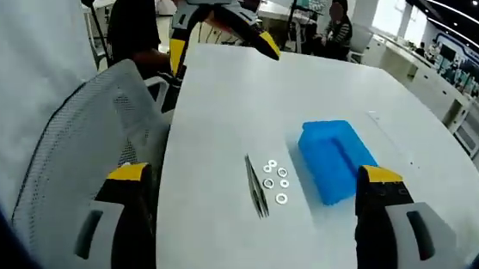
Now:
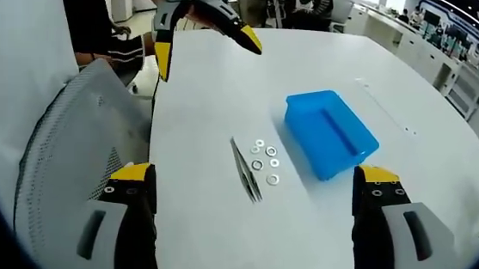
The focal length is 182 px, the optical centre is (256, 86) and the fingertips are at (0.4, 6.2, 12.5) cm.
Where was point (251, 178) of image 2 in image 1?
[261, 195]
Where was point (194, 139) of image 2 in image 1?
[210, 152]
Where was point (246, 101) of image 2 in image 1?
[263, 122]
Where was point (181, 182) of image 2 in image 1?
[193, 192]
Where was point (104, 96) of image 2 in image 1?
[126, 96]
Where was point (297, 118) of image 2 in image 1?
[309, 143]
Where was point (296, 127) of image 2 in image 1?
[308, 152]
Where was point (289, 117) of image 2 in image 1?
[302, 142]
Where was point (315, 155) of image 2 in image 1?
[323, 180]
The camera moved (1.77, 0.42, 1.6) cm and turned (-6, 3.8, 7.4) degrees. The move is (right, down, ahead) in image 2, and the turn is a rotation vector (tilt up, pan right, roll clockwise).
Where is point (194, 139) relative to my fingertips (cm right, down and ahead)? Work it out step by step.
In image 1: (210, 152)
Lens distortion: too large to triangulate
Depth ≈ 29.3 cm
Right of the camera ≈ -10.7 cm
Down from the camera ≈ 9.3 cm
Offset = (right, down, depth) − fingertips = (-10.7, 9.3, 29.3) − (0.4, 6.2, 12.5) = (-11.1, 3.1, 16.8) cm
Between the fingers? no
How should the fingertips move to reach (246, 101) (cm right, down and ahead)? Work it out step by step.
In image 1: (263, 122)
Lens distortion: small
Without the rotation = (263, 122) rotated by (6, -3.8, -7.4) degrees = (254, 102)
Shift in x = 254 − 246 = 8 px, too small to triangulate
Depth ≈ 39.1 cm
Right of the camera ≈ -2.2 cm
Down from the camera ≈ 3.4 cm
Offset = (right, down, depth) − fingertips = (-2.2, 3.4, 39.1) − (0.4, 6.2, 12.5) = (-2.6, -2.8, 26.6) cm
Between the fingers? no
